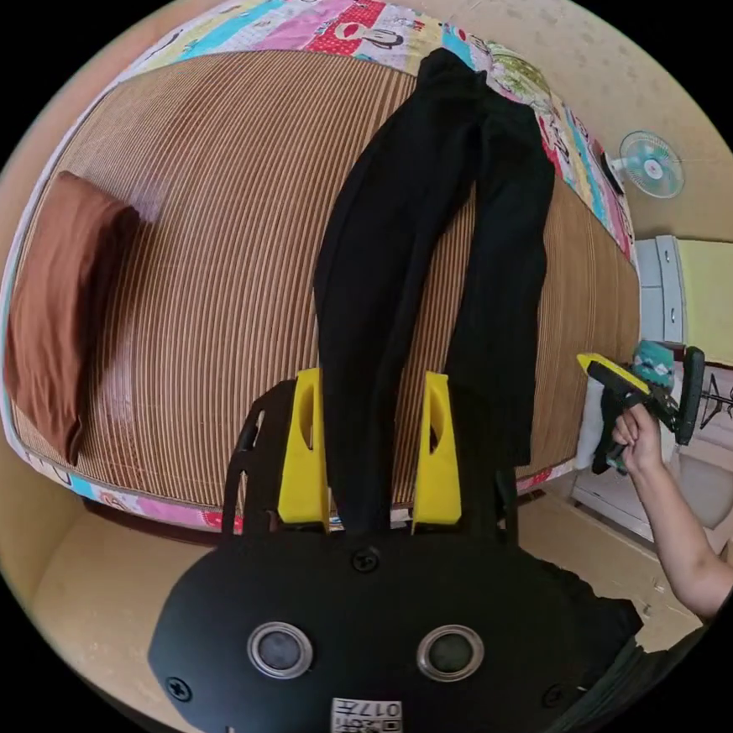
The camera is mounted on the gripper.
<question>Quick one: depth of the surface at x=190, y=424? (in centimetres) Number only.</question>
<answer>19.9</answer>
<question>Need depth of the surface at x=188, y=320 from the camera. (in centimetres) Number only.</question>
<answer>19.2</answer>
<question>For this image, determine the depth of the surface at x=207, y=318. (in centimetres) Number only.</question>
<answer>19.8</answer>
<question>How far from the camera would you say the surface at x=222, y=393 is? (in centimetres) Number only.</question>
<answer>20.8</answer>
